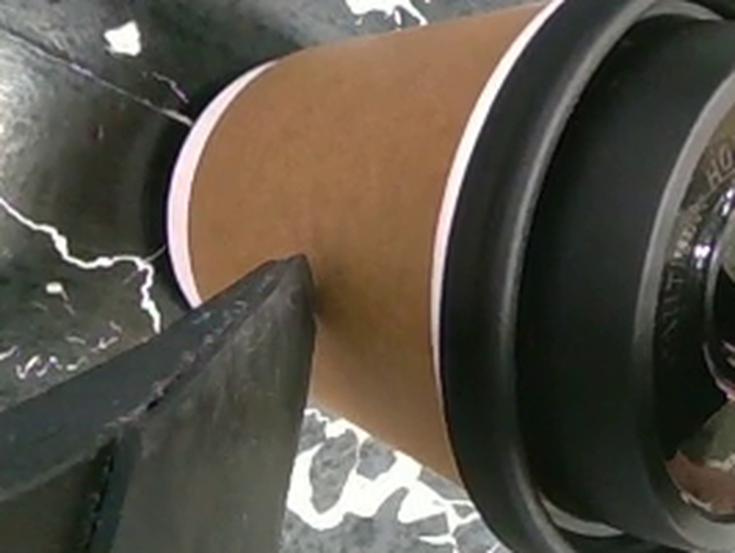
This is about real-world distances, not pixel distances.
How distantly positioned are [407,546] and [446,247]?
0.138 m

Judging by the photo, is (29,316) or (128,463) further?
(29,316)

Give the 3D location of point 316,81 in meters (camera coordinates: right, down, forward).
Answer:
(-0.008, -0.032, 0.177)

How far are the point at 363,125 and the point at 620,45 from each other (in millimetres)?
39

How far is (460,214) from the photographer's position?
0.410ft

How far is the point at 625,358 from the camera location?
11.9cm

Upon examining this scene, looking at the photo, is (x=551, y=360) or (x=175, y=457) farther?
(x=551, y=360)

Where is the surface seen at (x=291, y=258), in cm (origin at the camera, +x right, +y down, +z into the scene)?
(-1.0, -0.3, 15.4)

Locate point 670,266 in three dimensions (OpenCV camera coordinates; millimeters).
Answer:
(36, -1, 126)

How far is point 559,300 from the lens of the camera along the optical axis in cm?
12.3

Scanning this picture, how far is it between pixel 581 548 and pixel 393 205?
50 mm

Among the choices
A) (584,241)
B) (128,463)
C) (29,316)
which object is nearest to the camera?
(128,463)

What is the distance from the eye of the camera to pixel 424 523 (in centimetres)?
25.1

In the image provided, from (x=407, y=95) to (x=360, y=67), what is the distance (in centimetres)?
2.3

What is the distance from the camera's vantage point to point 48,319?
20.2cm

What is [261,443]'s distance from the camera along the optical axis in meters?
0.126

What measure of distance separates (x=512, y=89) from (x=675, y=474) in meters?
0.052

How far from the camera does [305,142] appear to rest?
0.166 m

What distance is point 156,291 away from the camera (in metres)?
0.212

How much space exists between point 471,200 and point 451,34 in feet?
0.127

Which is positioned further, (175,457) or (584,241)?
(584,241)

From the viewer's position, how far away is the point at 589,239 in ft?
0.398

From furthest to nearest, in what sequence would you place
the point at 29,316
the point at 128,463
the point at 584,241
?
the point at 29,316, the point at 584,241, the point at 128,463
